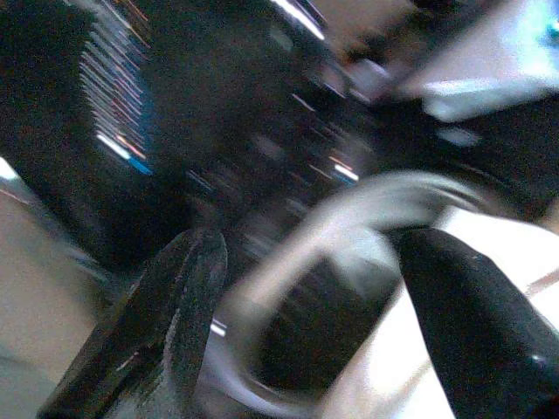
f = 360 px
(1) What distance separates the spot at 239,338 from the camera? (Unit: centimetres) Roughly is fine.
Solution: Roughly 46 centimetres.
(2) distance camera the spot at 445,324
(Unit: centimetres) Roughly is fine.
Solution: 8 centimetres, roughly.
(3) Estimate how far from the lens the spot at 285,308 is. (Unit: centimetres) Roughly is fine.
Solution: 49 centimetres or so.
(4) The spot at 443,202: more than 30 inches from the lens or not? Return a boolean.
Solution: False
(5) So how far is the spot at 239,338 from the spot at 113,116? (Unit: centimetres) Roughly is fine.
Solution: Looks like 32 centimetres.
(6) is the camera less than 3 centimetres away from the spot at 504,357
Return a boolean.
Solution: False
